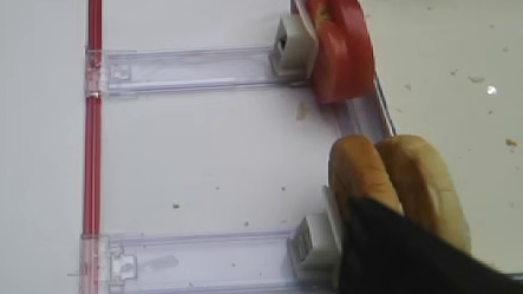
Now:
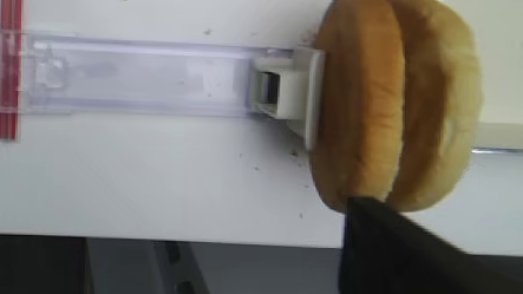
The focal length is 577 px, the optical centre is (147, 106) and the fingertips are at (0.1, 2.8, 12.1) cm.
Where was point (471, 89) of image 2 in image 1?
[435, 160]
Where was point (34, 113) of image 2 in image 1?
out of view
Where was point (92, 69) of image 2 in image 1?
[157, 263]
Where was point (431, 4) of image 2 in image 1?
[392, 138]
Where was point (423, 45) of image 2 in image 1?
[395, 157]
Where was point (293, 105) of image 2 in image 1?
[323, 235]
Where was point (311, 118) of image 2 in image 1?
[339, 245]
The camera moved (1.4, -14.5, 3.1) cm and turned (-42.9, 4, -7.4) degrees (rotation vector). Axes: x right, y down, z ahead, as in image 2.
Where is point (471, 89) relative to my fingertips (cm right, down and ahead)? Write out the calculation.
Same point in image 1: (435, 160)
Lens distortion: small
Without the rotation = (435, 160) rotated by (42.9, -4, 7.4) degrees = (462, -281)
Shift in y = -281 − 89 = -370 px
Pixels from centre = -281 − 106 = -387 px
Depth = (focal length × move down − pixels from centre × move ahead) ÷ shift = (577 × (-14.5) − (-387) × 3.1) ÷ (-370) = (-8366.5 − (-1199.7)) ÷ (-370) = -7166.8 ÷ (-370) = 19.4 cm
Right of the camera = (x − centre x) × depth ÷ focal length = (471 − 147) × 19.4 ÷ 577 = 10.9 cm
Down from the camera = (y − centre y) × depth ÷ focal length = (89 − 106) × 19.4 ÷ 577 = -0.6 cm
Offset = (right, down, depth) − fingertips = (10.9, -0.6, 19.4) − (0.1, 2.8, 12.1) = (10.8, -3.4, 7.3) cm
Between the fingers? no
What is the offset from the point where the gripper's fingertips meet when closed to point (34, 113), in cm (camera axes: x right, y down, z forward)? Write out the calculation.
Same point in image 1: out of view, so can't triangulate
Estimated depth ≈ 27.7 cm
Right of the camera = (x − centre x) × depth ÷ focal length = (34 − 147) × 27.7 ÷ 577 = -5.4 cm
Down from the camera = (y − centre y) × depth ÷ focal length = (113 − 106) × 27.7 ÷ 577 = 0.3 cm
Offset = (right, down, depth) − fingertips = (-5.4, 0.3, 27.7) − (0.1, 2.8, 12.1) = (-5.5, -2.5, 15.6) cm
Between the fingers? no
